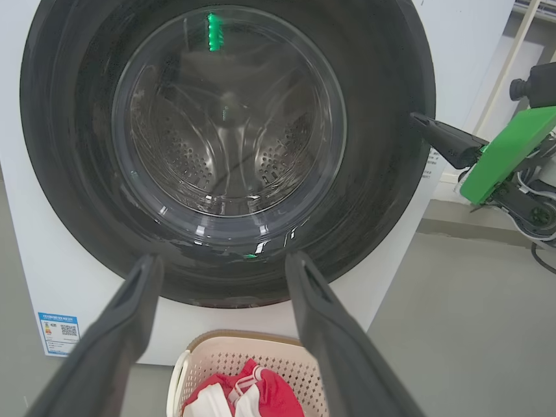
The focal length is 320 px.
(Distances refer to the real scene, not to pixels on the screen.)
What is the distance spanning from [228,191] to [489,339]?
2.841 ft

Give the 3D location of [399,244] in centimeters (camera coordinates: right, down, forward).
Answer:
(18.5, 5.7, 51.0)

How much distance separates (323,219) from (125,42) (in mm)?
328

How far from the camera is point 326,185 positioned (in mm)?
450

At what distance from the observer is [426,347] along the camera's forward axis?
32.26 inches

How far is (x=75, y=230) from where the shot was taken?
0.398 meters

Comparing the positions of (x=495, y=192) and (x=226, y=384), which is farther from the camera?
(x=226, y=384)

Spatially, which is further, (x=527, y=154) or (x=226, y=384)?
(x=226, y=384)

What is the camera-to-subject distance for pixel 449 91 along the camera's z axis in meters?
0.419

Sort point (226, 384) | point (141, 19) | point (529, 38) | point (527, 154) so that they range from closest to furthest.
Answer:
1. point (527, 154)
2. point (141, 19)
3. point (226, 384)
4. point (529, 38)

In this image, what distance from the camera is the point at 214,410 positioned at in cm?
41.7

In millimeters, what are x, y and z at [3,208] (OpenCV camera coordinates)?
(-919, -6, 943)

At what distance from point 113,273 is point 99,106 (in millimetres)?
256

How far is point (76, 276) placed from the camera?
0.463m

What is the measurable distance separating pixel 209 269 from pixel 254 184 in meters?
0.144

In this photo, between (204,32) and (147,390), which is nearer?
(204,32)

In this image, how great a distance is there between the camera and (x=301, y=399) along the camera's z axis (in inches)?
23.31

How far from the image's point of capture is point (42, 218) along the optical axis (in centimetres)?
41.6

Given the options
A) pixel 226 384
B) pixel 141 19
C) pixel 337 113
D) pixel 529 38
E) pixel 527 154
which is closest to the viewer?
pixel 527 154

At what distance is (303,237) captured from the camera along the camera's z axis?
0.468 m

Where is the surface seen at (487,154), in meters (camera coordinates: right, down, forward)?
(0.167, -0.043, 0.275)

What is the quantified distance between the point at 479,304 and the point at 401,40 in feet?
3.235

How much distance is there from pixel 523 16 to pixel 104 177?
1.624 metres
